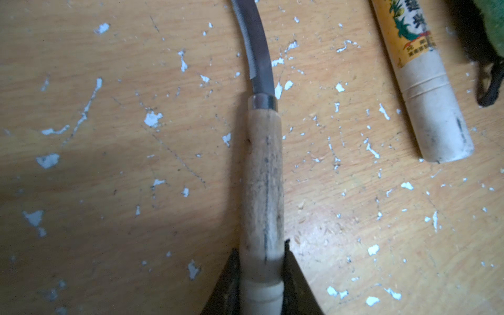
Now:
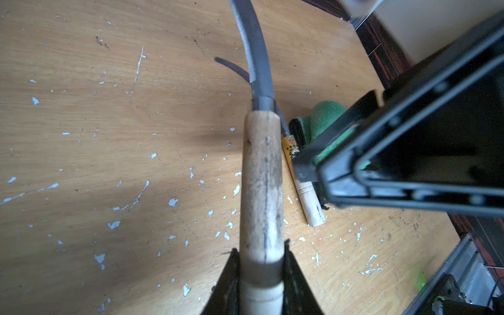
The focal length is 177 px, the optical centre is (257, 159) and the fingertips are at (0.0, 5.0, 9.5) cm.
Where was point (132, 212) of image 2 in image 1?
[78, 138]
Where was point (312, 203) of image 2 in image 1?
[445, 114]
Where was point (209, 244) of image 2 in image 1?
[228, 194]
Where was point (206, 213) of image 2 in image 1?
[219, 139]
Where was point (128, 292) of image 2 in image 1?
[93, 271]
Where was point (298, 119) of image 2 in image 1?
out of view
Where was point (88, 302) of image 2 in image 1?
[29, 286]
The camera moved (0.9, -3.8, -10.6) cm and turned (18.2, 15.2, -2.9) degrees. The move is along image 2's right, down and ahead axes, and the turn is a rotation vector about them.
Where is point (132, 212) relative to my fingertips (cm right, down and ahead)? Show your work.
Same point in image 1: (78, 138)
Lens distortion: small
With the camera's turn undone = (78, 138) rotated by (-18.2, -15.2, 2.9) degrees = (-56, 184)
Parallax in x = -56 - 132 = -188 px
Pixels from centre = -56 - 257 = -313 px
Depth = (focal length * move right - pixels from centre * move ahead) / parallax = (177 * 0.9 - (-313) * (-10.6)) / (-188) = (159.3 - 3317.8) / (-188) = -3158.5 / (-188) = 16.8 cm
Right of the camera ≈ -12.0 cm
Down from the camera ≈ 4.7 cm
Offset = (right, down, depth) - fingertips = (-12.0, 4.7, 16.8) - (0.0, 5.0, 9.5) = (-12.0, -0.3, 7.3) cm
If I closed now, would that point be between the fingertips? no
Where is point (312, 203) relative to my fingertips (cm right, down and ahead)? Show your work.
Same point in image 1: (445, 114)
Lens distortion: small
With the camera's turn undone = (445, 114) rotated by (-18.2, -15.2, 2.9) degrees = (364, 181)
Parallax in x = 364 - 312 = 52 px
Pixels from centre = 364 - 257 = 107 px
Depth = (focal length * move right - pixels from centre * move ahead) / parallax = (177 * 0.9 - 107 * (-10.6)) / 52 = (159.3 - (-1134.2)) / 52 = 1293.5 / 52 = 24.9 cm
Right of the camera ≈ 7.6 cm
Down from the camera ≈ 5.8 cm
Offset = (right, down, depth) - fingertips = (7.6, 5.8, 24.9) - (0.0, 5.0, 9.5) = (7.6, 0.8, 15.4) cm
If I closed now, would that point be between the fingertips? no
